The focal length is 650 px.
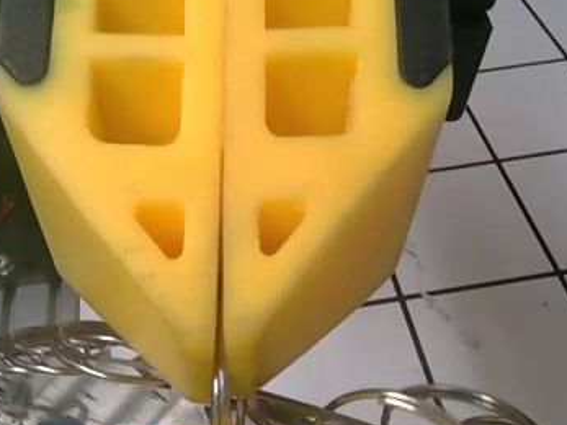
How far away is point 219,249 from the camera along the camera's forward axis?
0.218 feet

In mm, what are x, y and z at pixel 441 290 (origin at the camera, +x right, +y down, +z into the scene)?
(97, 48, 401)

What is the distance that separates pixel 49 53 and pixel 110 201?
19mm

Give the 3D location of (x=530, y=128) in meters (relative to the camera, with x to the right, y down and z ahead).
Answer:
(0.182, -0.062, 0.495)

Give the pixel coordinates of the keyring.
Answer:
[224, 391]

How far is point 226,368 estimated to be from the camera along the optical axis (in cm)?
6.6

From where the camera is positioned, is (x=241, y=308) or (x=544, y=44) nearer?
(x=241, y=308)

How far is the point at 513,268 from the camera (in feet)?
1.348

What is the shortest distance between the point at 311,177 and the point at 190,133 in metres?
0.014

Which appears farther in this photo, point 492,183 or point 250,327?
point 492,183

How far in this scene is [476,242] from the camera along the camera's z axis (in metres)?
0.425

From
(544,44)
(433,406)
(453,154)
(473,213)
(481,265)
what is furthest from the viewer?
(544,44)

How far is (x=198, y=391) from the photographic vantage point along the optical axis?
0.229ft

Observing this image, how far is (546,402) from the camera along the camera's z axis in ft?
1.158

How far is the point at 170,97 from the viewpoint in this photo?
0.074 m

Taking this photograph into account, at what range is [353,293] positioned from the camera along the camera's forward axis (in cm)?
8.1

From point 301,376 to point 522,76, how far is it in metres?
0.320
